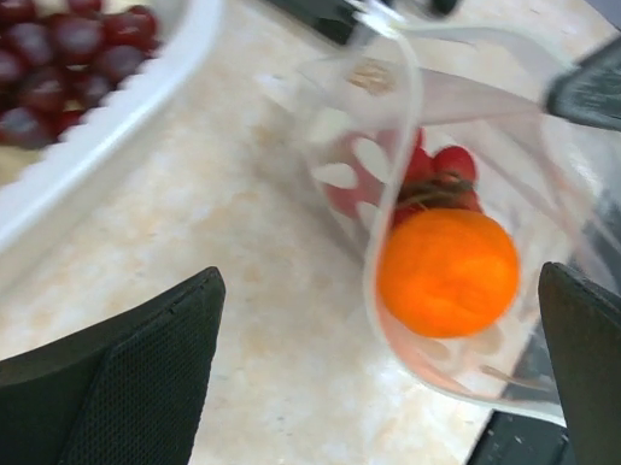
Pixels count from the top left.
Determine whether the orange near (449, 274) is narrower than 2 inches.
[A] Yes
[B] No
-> [B] No
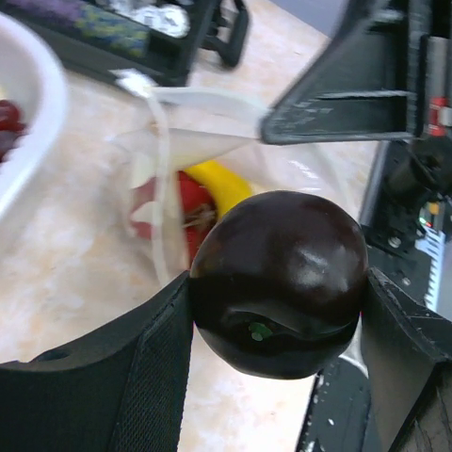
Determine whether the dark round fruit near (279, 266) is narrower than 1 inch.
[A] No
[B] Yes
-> [A] No
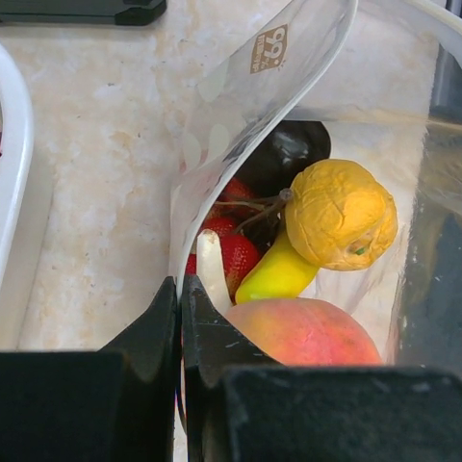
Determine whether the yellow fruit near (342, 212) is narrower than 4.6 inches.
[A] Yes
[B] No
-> [A] Yes
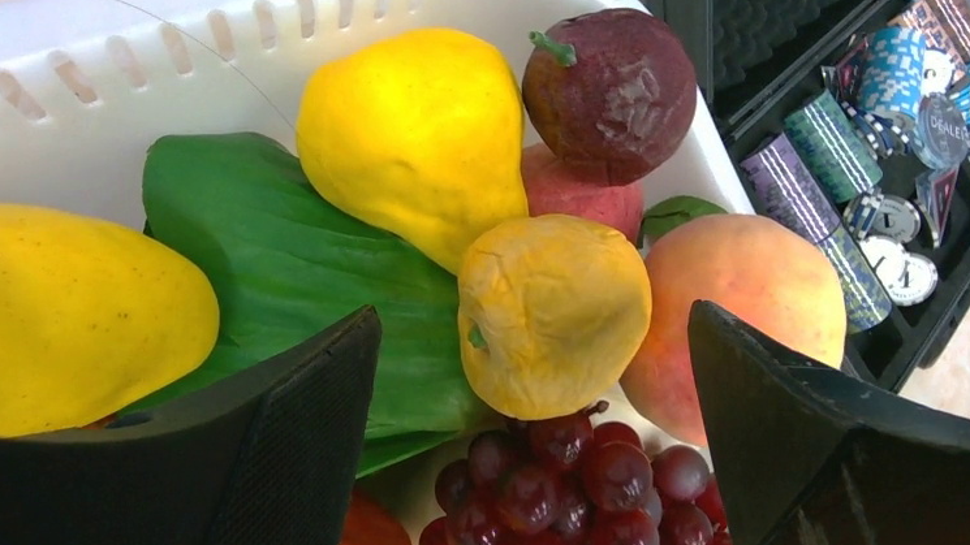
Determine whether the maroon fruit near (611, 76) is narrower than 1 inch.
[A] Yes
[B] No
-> [B] No
